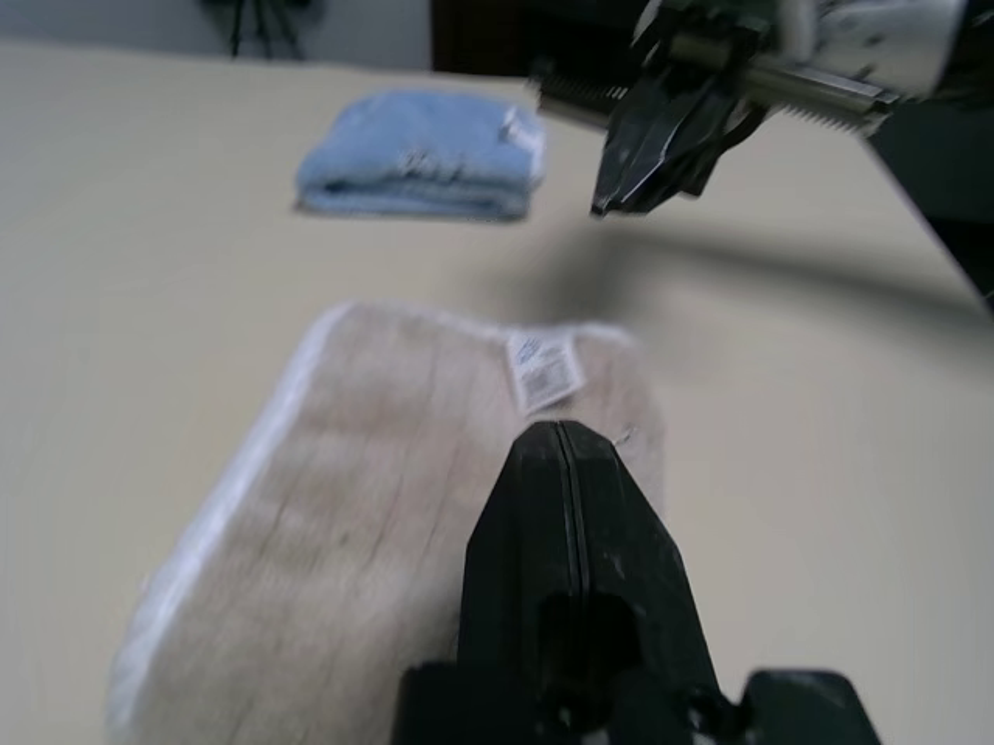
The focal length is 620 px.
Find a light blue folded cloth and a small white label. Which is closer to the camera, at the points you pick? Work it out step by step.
Light blue folded cloth: pixel (420, 151), depth ≈ 39.0 cm
Small white label: pixel (542, 370), depth ≈ 22.2 cm
Depths: 22.2 < 39.0
Closer: small white label
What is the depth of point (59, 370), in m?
0.280
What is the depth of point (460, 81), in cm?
68.1
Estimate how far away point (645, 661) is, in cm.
7.0
